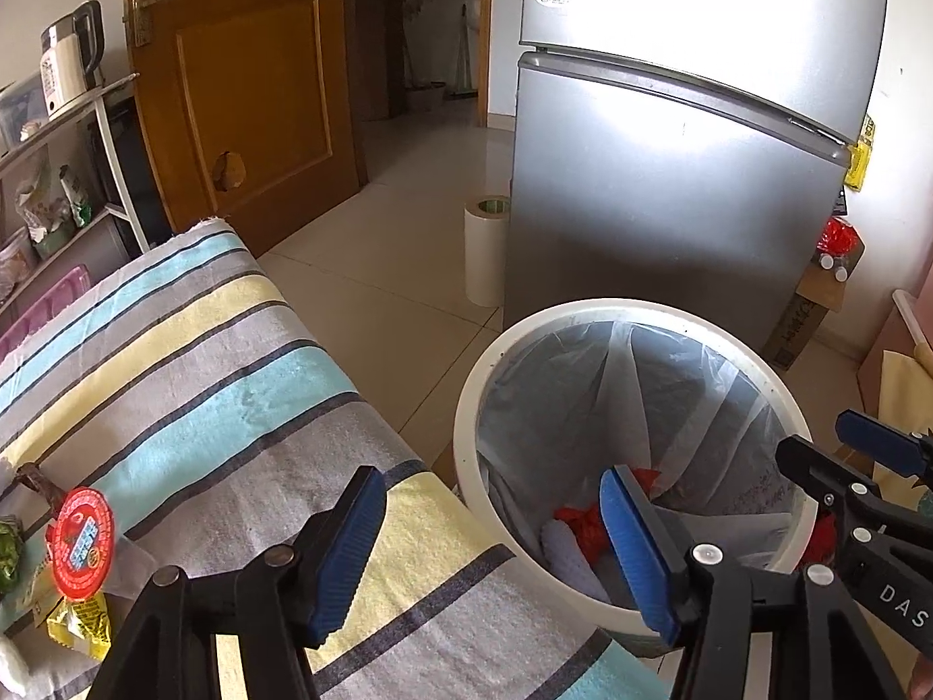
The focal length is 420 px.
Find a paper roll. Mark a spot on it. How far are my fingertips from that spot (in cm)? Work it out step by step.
Where the fingertips would meet: at (495, 472), depth ≈ 13.1 cm
Paper roll: at (487, 213), depth ≈ 86.2 cm
Ahead = object depth - fingertip depth = 86.2 - 13.1 = 73.1 cm
Right of the fingertips ≈ -1.9 cm
Down from the fingertips ≈ -36.3 cm
Distance = sqrt(ahead^2 + right^2 + down^2) = sqrt(73.1^2 + (-1.9)^2 + (-36.3)^2) = 81.6 cm
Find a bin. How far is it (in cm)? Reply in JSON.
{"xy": [588, 386], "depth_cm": 34.9}
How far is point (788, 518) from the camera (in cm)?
19.9
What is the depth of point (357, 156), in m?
1.40
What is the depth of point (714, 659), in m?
0.05
